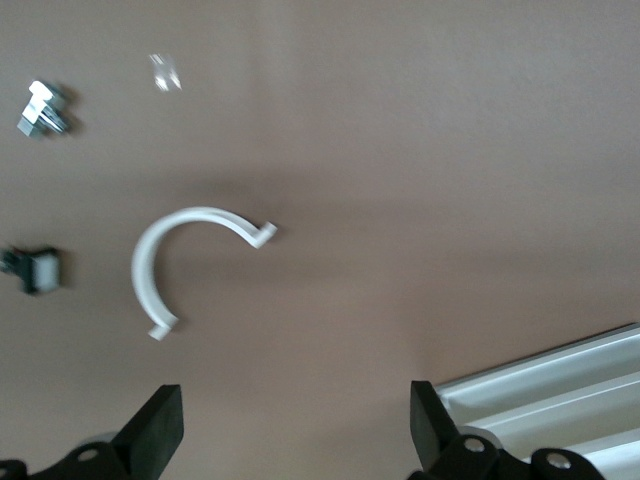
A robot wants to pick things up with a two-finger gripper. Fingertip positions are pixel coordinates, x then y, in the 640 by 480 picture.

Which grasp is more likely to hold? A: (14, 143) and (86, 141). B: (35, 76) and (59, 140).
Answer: B

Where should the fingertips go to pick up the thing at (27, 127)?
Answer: [[21, 87], [75, 137]]

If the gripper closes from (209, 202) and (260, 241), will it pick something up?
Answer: No

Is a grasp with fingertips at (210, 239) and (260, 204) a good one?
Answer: Yes

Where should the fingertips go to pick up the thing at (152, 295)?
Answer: [[151, 218], [172, 238]]

